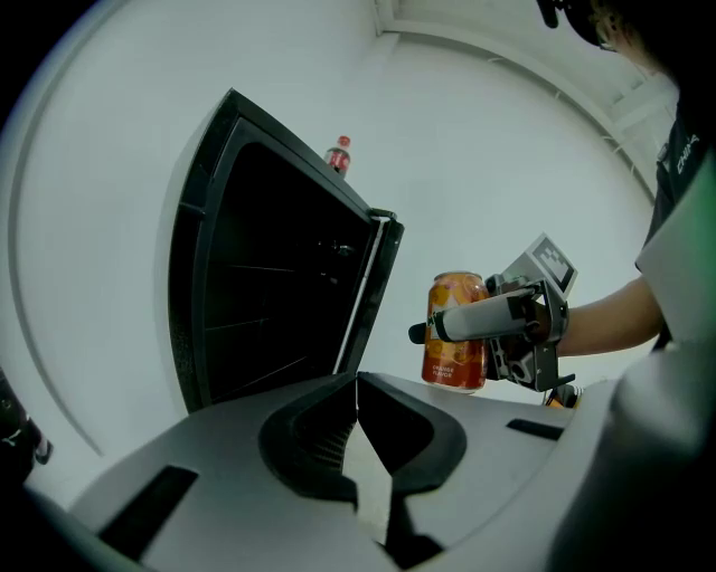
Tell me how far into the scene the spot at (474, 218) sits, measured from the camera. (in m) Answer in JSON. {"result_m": 0.575}
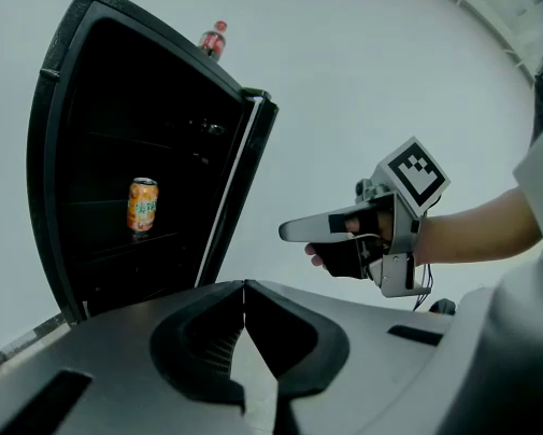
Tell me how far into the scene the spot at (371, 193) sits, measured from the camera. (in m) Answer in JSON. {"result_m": 0.181}
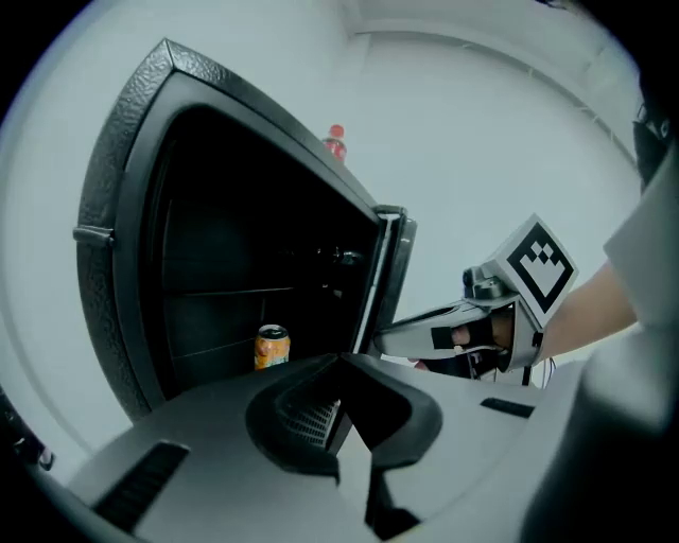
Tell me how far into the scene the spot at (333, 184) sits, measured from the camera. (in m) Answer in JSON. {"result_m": 0.158}
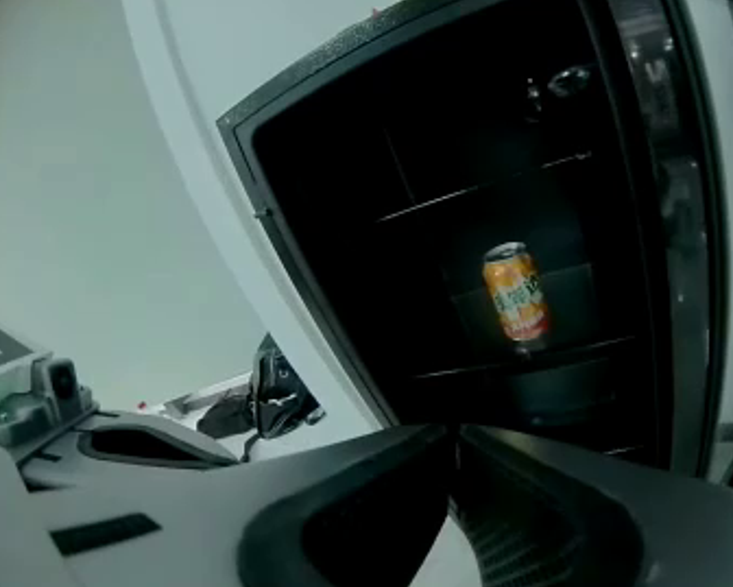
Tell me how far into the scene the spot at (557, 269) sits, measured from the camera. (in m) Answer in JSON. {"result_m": 0.516}
